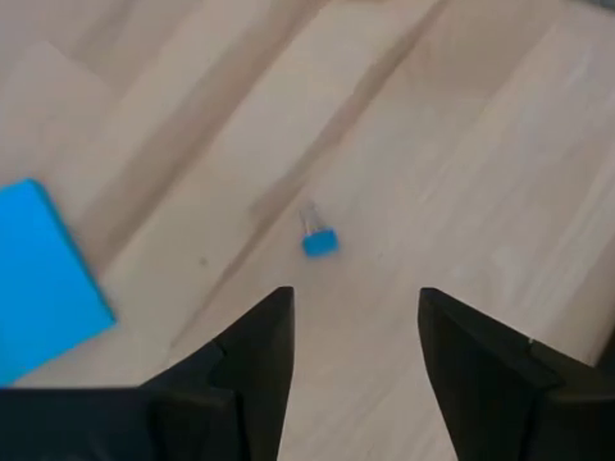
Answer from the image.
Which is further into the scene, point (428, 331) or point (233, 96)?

I think point (233, 96).

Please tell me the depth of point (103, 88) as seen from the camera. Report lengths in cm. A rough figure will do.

20 cm, roughly.

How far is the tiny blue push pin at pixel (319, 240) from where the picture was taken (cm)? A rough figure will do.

Roughly 20 cm from the viewpoint.

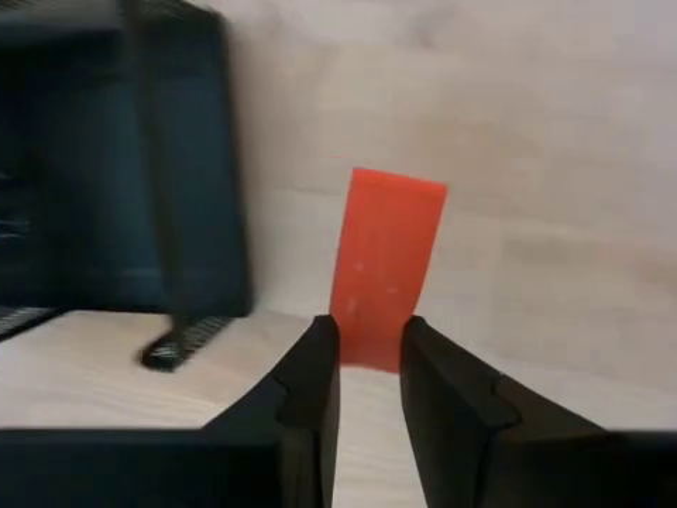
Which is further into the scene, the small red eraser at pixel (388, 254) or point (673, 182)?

I think point (673, 182).

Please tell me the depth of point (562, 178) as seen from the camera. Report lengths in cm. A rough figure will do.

14 cm, roughly.

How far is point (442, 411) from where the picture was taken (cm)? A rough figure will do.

Roughly 7 cm from the viewpoint.

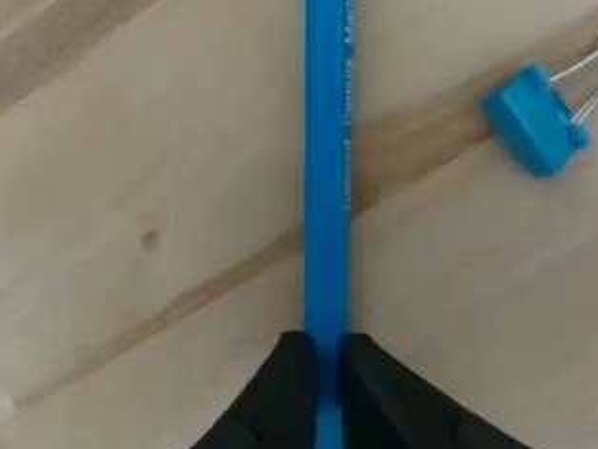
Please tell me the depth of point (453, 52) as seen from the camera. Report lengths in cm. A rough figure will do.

10 cm, roughly.

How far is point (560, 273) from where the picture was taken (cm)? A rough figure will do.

Roughly 11 cm from the viewpoint.

